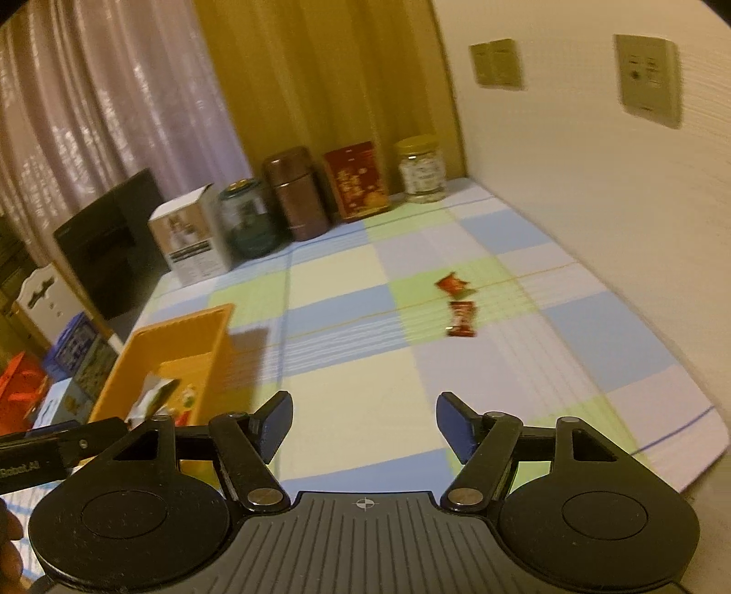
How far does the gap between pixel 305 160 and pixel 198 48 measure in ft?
3.78

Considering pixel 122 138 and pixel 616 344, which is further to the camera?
pixel 122 138

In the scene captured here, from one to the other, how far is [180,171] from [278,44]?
3.654 ft

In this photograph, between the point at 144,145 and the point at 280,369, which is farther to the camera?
the point at 144,145

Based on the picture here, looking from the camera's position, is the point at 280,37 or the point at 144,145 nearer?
the point at 280,37

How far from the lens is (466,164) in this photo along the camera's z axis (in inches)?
30.90

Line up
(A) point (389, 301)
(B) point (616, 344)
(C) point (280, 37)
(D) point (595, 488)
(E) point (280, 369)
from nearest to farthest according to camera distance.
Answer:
(D) point (595, 488)
(B) point (616, 344)
(E) point (280, 369)
(A) point (389, 301)
(C) point (280, 37)

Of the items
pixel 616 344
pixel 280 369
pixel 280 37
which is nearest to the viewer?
pixel 616 344

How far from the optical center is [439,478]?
0.28 m

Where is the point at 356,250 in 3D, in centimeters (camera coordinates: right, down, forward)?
(-1.4, -12.5, 64.5)

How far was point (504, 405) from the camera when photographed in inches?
12.51

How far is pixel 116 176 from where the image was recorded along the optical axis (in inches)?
50.73

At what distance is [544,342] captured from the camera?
1.191ft

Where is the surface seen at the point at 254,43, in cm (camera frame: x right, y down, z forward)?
(-23.6, -58.9, 53.7)

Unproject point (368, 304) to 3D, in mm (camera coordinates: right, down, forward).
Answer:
(7, -17, 506)

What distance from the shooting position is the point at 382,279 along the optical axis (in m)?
0.55

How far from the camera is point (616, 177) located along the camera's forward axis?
1.009 feet

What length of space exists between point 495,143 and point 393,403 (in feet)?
1.81

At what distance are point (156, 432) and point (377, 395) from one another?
0.31 meters

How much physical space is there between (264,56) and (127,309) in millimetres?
880

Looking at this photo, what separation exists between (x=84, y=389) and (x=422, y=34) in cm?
130.4

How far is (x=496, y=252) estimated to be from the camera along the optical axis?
52.3cm

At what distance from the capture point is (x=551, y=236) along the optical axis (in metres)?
0.52
